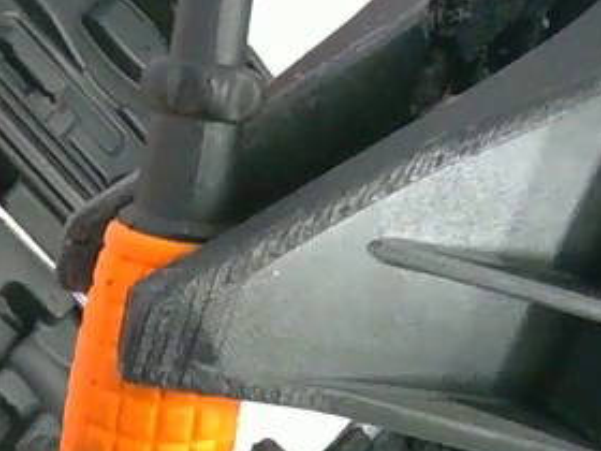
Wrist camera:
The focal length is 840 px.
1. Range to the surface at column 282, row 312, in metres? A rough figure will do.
0.11
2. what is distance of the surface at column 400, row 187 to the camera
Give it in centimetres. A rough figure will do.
11
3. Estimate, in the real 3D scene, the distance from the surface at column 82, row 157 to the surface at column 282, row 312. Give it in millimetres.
302
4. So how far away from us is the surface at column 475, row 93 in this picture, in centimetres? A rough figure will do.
12
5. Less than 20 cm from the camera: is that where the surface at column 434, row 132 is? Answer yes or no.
yes
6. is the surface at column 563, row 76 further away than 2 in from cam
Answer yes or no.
yes
